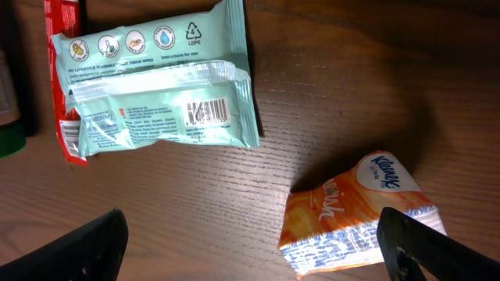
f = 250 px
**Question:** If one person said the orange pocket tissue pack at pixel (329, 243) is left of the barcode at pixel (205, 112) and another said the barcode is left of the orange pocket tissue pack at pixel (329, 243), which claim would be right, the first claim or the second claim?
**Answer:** the second claim

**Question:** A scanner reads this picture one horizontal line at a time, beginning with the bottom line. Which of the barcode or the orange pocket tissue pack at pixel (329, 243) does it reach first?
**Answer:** the orange pocket tissue pack

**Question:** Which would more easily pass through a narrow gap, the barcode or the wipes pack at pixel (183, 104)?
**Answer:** the barcode

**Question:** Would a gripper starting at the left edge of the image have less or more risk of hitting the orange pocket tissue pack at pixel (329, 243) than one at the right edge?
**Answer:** less

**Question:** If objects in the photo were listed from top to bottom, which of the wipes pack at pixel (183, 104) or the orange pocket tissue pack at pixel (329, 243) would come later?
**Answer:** the orange pocket tissue pack

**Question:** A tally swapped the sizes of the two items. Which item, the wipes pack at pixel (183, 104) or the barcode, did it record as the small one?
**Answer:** the wipes pack

